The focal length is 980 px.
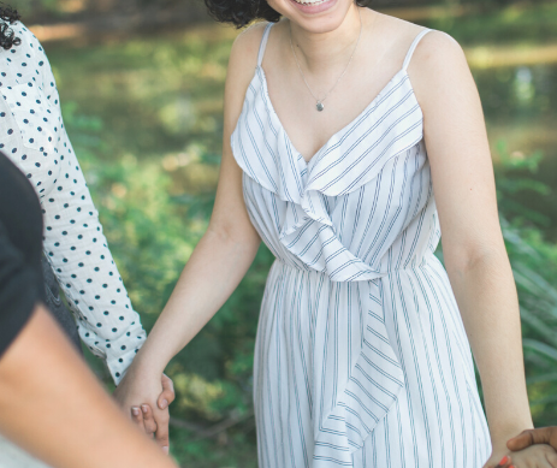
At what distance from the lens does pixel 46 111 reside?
2.36 meters

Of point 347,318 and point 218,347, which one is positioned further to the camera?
point 218,347

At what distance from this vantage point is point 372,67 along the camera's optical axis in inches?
94.3

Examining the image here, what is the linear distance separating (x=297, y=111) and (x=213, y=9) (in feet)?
1.64

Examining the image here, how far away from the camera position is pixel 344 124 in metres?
2.39

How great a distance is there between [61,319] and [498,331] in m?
1.00

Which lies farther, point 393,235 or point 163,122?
point 163,122

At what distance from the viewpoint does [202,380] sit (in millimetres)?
4330

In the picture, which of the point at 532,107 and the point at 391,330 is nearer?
the point at 391,330

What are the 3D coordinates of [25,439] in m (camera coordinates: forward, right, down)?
(1.31, -0.33, 0.27)

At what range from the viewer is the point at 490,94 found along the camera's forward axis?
1039 cm

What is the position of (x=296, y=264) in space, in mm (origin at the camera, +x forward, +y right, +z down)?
(2496, 46, 75)

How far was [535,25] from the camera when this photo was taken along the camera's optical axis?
13.7 m

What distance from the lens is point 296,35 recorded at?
2519mm

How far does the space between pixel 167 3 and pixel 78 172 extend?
14.3m

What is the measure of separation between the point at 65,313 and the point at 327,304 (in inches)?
25.0

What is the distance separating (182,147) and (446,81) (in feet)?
23.2

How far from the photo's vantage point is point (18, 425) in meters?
1.29

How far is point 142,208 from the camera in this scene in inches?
224

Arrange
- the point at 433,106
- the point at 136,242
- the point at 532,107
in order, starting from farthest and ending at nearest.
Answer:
the point at 532,107 → the point at 136,242 → the point at 433,106

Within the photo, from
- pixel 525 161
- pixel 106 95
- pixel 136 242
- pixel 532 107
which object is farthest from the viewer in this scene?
pixel 106 95

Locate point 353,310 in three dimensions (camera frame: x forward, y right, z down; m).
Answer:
(2.41, 0.18, 0.19)

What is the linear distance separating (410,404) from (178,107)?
8808 millimetres
